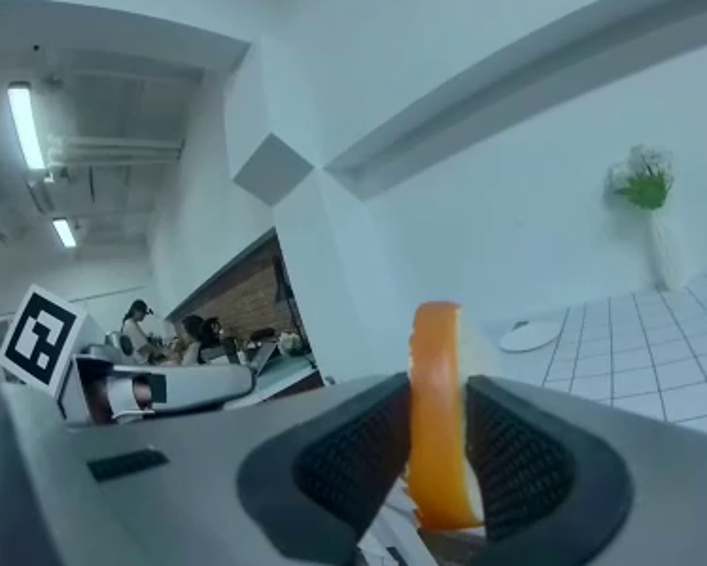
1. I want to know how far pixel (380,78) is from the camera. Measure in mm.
715 mm
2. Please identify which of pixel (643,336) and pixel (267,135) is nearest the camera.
Pixel (643,336)
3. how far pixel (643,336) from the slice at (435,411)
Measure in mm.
529 mm
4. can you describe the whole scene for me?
a gripper with dark, textured fingers is holding an orange piece in a mostly white space. on the right there's a white tiled surface with a round white item and a vase of white flowers with green leaves. over on the left you can see a black and white square marker, some people in the background and bright ceiling lights.
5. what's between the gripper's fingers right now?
an orange, curved piece with a pale side
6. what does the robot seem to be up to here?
it seems to be picking up and moving something with its gripper.
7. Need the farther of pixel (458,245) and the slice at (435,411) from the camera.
Pixel (458,245)
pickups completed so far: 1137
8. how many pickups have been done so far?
1137 pickups have been completed so far.
